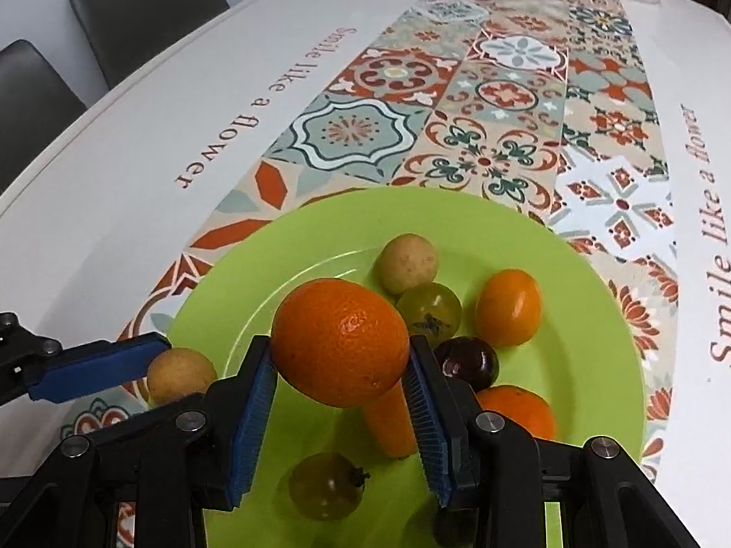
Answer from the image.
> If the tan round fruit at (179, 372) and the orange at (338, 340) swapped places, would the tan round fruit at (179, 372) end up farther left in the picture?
no
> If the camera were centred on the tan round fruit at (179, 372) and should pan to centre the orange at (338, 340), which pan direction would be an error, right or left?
left
